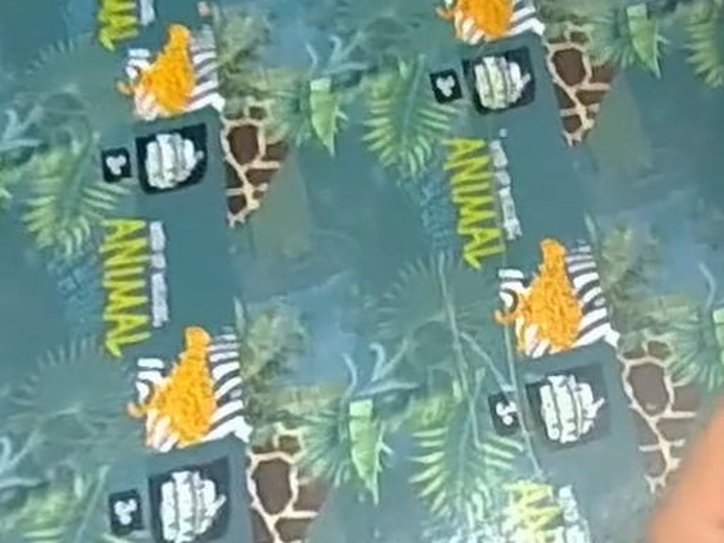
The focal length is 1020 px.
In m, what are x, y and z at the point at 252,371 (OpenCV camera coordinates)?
(-0.037, 0.037, 0.424)

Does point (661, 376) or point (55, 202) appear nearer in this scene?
point (661, 376)

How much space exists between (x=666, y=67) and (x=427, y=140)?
10.6 centimetres

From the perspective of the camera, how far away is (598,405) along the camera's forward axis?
37.4 cm

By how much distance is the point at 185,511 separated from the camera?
0.411m

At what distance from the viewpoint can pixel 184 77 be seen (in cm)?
48.4

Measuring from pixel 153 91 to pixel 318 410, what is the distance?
0.168 meters

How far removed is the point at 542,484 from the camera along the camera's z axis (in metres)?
0.371

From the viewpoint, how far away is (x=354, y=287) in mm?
423

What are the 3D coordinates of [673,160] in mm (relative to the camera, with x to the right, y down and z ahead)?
(125, -45, 398)

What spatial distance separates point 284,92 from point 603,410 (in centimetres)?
19.9

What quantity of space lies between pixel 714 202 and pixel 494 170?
92 mm

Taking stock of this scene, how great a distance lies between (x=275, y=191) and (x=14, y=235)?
0.342 ft

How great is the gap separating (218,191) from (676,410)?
8.31 inches

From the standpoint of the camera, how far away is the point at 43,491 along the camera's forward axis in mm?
433

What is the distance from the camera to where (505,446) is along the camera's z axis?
380mm

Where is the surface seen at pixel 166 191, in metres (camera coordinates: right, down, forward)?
(-0.074, -0.034, 0.466)

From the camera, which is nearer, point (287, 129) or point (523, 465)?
point (523, 465)

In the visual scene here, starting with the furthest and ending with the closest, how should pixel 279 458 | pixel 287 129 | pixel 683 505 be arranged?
pixel 287 129
pixel 279 458
pixel 683 505

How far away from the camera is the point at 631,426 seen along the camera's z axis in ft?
1.203

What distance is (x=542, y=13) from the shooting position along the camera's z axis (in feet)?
1.448

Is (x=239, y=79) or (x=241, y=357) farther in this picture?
(x=239, y=79)

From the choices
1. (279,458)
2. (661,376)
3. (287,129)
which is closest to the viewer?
(661,376)
